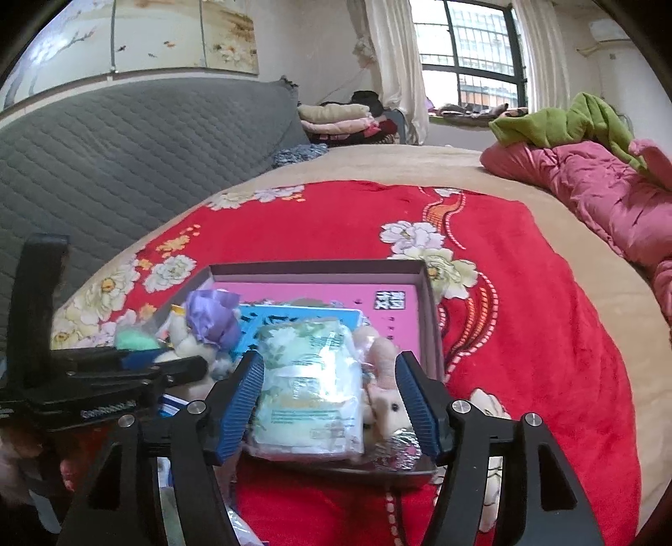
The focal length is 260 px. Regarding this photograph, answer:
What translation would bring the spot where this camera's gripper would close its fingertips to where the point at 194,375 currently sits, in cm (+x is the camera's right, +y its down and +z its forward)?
(-10.3, 2.9, 3.7)

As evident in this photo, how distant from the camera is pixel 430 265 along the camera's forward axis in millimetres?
323

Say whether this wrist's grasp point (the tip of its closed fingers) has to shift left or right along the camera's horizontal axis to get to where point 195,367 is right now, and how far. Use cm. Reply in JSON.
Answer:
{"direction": "left", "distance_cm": 10.2}

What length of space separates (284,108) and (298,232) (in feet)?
4.695

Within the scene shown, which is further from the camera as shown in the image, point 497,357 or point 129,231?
point 129,231

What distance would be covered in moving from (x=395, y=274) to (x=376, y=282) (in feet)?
0.083

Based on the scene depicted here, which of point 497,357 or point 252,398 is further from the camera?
point 497,357

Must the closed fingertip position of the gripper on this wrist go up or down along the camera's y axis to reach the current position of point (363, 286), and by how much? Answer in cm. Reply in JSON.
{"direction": "up", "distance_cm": 3.8}

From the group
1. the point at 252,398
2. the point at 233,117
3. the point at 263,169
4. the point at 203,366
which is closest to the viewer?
the point at 252,398

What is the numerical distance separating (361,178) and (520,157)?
0.585 metres

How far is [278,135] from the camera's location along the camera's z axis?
1306mm

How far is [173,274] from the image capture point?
15.19 inches

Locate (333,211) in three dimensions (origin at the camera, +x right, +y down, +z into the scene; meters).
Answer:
(0.003, -0.152, 0.500)

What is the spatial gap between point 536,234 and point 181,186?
101.8cm

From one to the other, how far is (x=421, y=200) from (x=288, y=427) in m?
0.498

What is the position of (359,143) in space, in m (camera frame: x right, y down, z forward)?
(0.196, -1.026, 1.628)

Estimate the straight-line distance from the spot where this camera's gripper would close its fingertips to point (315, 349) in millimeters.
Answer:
12

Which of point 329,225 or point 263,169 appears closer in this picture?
point 329,225

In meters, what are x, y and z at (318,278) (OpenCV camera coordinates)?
(-0.016, -0.012, 0.320)

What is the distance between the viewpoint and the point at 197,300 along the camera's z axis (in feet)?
0.631

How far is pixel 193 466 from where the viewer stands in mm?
49

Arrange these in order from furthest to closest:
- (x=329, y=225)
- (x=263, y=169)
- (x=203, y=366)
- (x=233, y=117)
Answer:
(x=263, y=169) → (x=233, y=117) → (x=329, y=225) → (x=203, y=366)

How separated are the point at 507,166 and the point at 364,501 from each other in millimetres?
1018

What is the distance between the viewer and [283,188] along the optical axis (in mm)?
671

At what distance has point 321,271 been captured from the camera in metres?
0.318

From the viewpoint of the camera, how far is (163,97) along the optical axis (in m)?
0.597

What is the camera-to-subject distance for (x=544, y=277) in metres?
0.261
